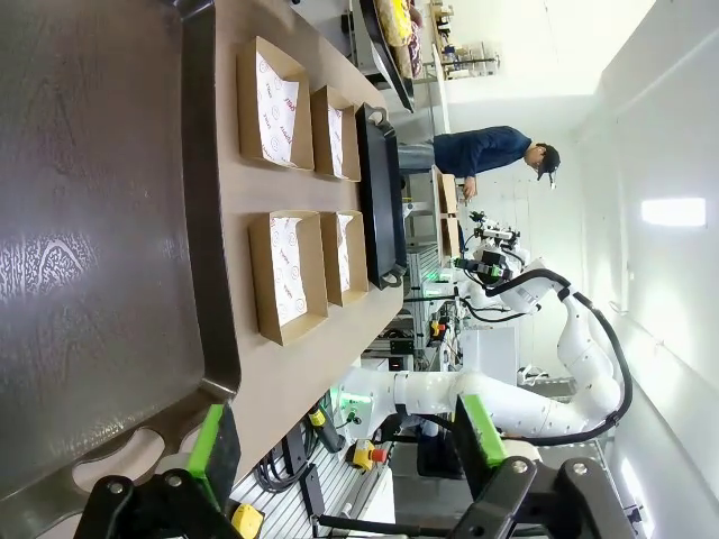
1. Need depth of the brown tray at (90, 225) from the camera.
228 mm.
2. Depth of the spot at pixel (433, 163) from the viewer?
2148 mm.
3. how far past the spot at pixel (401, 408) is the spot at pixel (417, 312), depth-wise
1493 mm.
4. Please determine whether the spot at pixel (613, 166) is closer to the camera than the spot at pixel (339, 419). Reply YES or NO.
NO.
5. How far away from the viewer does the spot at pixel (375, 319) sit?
858 mm.
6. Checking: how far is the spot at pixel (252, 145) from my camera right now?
409 mm.
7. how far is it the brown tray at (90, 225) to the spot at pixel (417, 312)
2346 mm.
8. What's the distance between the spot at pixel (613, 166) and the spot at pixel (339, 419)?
3853 mm.
